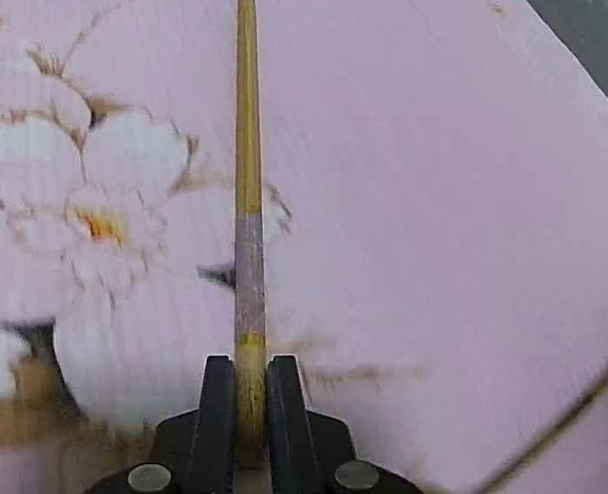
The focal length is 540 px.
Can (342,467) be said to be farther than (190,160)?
No

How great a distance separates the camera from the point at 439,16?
252 millimetres

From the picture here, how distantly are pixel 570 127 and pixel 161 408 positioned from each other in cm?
22.1

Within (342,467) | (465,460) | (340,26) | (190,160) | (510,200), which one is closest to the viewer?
(342,467)

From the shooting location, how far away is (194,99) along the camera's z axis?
169mm

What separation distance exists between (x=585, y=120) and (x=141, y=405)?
244 millimetres

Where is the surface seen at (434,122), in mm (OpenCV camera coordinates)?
(51, -48, 201)

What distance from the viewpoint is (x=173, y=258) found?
138 millimetres

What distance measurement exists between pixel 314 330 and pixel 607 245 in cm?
13.6

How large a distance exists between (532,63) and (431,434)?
211 millimetres

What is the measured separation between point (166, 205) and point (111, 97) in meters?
0.044

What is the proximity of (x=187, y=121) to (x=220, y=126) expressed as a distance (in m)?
0.011

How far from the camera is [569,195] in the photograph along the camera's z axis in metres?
0.204

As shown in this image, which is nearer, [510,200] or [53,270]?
[53,270]

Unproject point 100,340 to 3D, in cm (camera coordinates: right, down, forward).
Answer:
(-4.8, 2.3, 12.1)

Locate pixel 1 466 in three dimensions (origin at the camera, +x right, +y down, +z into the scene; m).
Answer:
(-0.065, 0.049, 0.098)

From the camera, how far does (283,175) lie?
0.163 metres

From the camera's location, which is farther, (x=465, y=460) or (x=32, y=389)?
(x=465, y=460)

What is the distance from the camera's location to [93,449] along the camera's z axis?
107 millimetres

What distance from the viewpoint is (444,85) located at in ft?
0.712

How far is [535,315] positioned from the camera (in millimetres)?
165

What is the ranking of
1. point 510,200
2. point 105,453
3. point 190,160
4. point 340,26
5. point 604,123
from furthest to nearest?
point 604,123, point 340,26, point 510,200, point 190,160, point 105,453

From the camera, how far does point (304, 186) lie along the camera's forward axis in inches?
6.44
